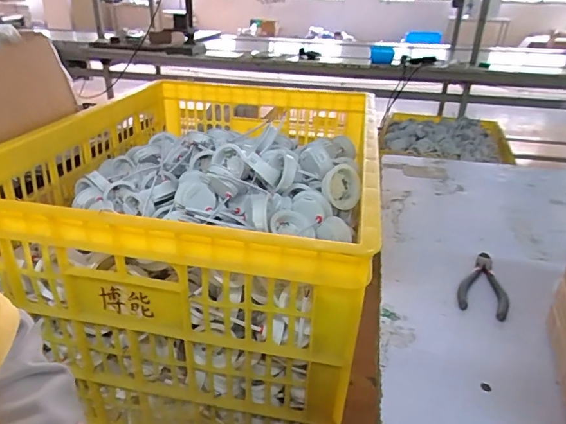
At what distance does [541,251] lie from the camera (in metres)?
0.591

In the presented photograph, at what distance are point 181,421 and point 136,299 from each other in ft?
0.876

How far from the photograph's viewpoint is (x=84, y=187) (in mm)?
886

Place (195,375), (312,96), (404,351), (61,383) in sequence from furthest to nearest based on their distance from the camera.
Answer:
(312,96), (195,375), (404,351), (61,383)

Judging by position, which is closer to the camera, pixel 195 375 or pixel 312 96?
pixel 195 375

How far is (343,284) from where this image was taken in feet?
1.566

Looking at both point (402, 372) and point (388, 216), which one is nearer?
point (402, 372)

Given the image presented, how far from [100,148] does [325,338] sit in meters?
0.782

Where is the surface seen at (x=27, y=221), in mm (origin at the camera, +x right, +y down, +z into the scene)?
(-329, 12, 543)

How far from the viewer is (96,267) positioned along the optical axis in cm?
57.8

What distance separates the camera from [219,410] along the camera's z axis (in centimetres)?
67.8

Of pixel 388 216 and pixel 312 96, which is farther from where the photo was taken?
pixel 312 96

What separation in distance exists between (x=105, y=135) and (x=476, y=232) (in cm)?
84.9

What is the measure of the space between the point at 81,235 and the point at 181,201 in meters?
0.202

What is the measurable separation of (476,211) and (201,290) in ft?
1.514

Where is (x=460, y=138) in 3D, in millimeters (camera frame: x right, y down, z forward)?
(966, -402, 2374)

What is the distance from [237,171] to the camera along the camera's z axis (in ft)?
2.590

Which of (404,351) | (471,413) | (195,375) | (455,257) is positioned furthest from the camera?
(195,375)

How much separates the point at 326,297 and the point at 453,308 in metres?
0.140

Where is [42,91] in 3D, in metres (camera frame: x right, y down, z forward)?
(-0.523, -0.261, 0.915)

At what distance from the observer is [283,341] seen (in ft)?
1.841

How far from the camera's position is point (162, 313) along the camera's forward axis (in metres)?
0.570

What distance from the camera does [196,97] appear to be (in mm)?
1289
